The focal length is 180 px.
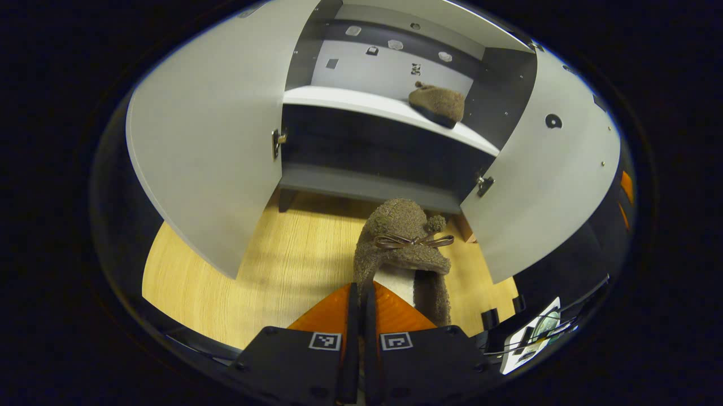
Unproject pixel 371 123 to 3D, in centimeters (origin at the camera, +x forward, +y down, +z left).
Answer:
(51.3, -29.8, -3.3)

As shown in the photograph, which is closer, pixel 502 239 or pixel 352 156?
pixel 502 239

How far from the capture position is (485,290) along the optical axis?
397 millimetres

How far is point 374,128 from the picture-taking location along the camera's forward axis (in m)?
0.528

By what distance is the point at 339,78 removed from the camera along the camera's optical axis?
1.364ft

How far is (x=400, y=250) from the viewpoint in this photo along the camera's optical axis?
0.455 feet

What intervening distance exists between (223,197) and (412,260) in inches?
8.49

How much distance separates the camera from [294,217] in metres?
0.463

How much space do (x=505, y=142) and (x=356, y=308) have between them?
1.587 feet

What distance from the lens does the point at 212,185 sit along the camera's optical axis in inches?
5.59

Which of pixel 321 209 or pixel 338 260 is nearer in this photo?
pixel 338 260

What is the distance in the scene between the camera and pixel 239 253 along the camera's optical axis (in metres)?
0.219

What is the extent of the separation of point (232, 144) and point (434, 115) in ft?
1.130

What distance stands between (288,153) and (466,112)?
0.590m

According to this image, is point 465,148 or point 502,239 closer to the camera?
point 502,239

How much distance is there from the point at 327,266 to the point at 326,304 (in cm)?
30.5

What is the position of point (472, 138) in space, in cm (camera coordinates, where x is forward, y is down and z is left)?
(32.1, -17.1, -24.7)

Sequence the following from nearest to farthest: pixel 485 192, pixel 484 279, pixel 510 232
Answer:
pixel 510 232
pixel 485 192
pixel 484 279

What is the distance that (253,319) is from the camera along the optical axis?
249 millimetres

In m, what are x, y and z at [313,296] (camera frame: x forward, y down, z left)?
(0.329, 0.216, 0.101)

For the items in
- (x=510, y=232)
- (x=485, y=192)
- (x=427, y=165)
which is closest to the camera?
(x=510, y=232)

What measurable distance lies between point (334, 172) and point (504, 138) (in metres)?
0.448

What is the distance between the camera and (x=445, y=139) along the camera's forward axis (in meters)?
0.552
